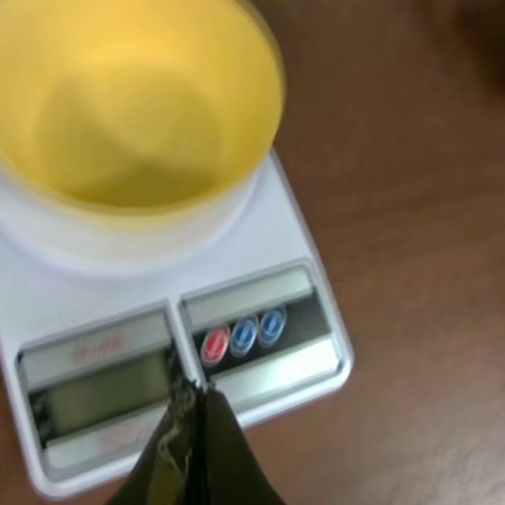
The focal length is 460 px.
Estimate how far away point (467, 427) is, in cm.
23.5
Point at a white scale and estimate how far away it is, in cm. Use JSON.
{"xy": [194, 296], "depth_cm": 21.3}
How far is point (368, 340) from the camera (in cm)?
24.2
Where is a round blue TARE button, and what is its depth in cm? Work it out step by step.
Position in the image: (243, 337)
Edges: (234, 355), (253, 316)
Size in the image = √((253 − 234)² + (355 − 316)²) = 43 px
Physical size ≈ 2.0 cm
Distance = focal length × physical size / size in the image = 460 × 2.0 / 43 = 21.4 cm
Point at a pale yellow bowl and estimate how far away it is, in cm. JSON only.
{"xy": [125, 90], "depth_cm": 22.0}
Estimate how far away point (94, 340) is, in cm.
20.1
